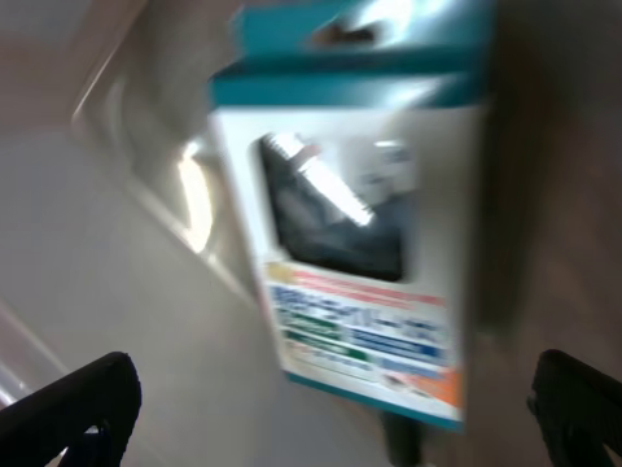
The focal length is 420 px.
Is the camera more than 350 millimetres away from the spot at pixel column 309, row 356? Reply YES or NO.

NO.

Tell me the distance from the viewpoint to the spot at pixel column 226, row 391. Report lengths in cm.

23.9

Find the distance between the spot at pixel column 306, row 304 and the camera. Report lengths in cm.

15.5

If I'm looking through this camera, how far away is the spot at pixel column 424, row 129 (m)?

0.104

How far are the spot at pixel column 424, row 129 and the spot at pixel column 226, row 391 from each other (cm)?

19.3

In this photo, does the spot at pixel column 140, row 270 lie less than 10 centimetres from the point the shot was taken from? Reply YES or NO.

NO.

